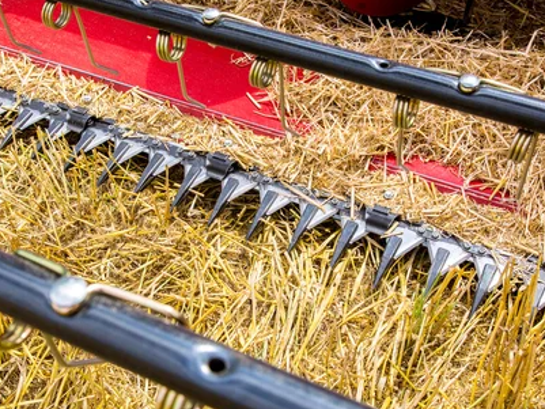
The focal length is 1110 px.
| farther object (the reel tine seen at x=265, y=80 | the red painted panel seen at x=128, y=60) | the red painted panel |
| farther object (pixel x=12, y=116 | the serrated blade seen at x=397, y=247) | pixel x=12, y=116 |
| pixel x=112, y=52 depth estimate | 205 cm |
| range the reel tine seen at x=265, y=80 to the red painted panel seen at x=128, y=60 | 50 cm |
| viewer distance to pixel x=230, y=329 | 157 cm |
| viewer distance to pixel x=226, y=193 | 170 cm |
